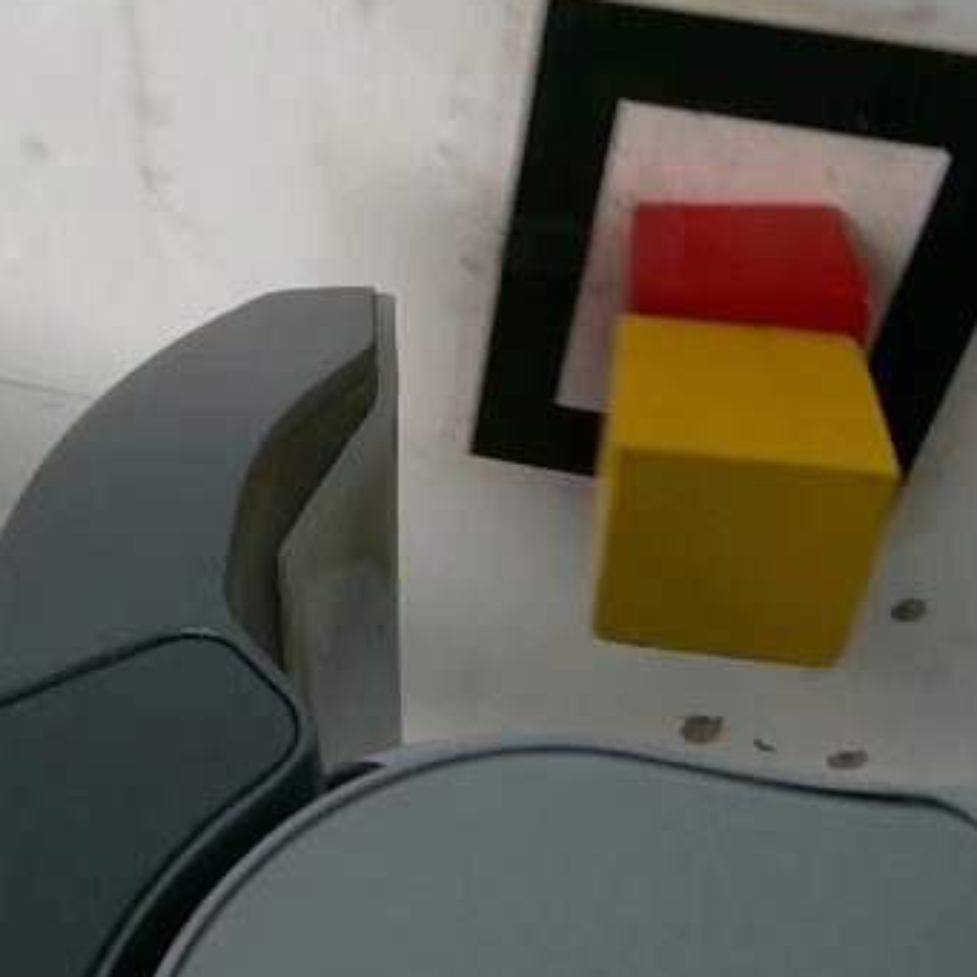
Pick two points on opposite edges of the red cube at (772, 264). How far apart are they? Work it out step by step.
True span ≈ 4.1 cm
Edge pixels: (631, 245), (869, 278)
Apparent span = √((869 - 631)² + (278 - 245)²) = 240 px
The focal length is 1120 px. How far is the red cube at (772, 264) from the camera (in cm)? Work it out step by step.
Distance from the camera = focal length · true span / apparent span = 1120 · 4.1 / 240 = 19.1 cm
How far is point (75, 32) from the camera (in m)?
0.22
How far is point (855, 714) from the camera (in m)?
0.29
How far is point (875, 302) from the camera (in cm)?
22.5
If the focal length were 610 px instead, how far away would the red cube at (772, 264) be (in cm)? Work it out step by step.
Distance from the camera = focal length · true span / apparent span = 610 · 4.1 / 240 = 10.4 cm
